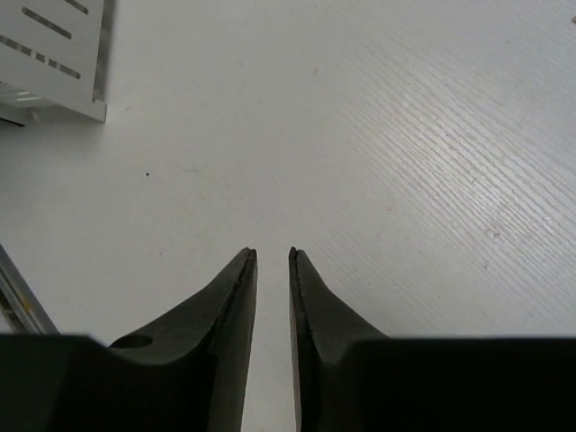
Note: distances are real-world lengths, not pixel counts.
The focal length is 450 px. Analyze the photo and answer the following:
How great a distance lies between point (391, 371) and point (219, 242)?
1.173 ft

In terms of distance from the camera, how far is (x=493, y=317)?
0.30 metres

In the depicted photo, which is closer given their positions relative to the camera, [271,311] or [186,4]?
[271,311]

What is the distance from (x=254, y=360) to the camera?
36.3cm

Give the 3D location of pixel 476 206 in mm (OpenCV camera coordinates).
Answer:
(132, -6, 315)

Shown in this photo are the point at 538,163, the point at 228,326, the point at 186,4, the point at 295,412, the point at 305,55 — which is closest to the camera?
the point at 228,326

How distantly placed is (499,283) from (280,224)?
0.17 meters

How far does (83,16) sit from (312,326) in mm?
427

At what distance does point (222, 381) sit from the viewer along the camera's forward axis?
0.08 metres

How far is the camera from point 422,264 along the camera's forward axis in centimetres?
32.4

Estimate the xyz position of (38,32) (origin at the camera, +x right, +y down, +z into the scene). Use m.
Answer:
(-0.204, -0.150, 0.365)

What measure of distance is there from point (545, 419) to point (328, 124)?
34.0 cm

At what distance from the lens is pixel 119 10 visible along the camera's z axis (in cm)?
44.8

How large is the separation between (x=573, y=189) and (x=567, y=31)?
110 millimetres

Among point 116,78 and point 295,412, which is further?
point 116,78

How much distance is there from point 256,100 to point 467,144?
0.572 feet

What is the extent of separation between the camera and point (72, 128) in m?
0.46

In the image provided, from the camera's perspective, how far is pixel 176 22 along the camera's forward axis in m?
0.42

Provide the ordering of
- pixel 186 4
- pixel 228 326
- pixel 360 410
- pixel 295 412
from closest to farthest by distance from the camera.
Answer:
pixel 360 410 → pixel 228 326 → pixel 295 412 → pixel 186 4

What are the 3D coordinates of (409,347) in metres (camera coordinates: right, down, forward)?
(0.009, 0.010, 0.034)

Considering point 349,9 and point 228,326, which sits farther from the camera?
point 349,9

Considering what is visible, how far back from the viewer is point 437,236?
0.32 metres

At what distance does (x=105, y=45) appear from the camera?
450mm
